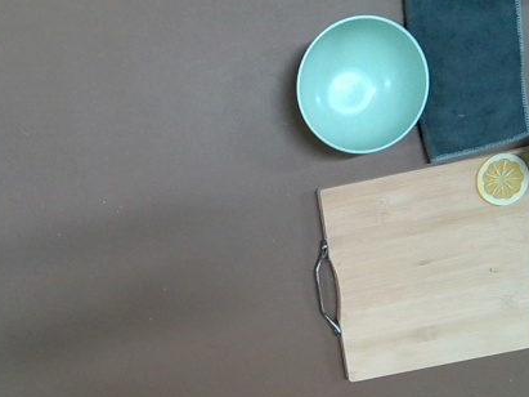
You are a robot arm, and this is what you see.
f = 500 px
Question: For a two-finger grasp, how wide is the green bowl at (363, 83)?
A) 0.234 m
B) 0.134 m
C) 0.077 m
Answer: B

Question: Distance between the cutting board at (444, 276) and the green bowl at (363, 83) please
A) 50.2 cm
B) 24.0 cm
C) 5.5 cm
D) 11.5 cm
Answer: B

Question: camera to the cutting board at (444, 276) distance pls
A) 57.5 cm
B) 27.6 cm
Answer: A

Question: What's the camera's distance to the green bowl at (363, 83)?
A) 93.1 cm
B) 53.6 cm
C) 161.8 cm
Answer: B

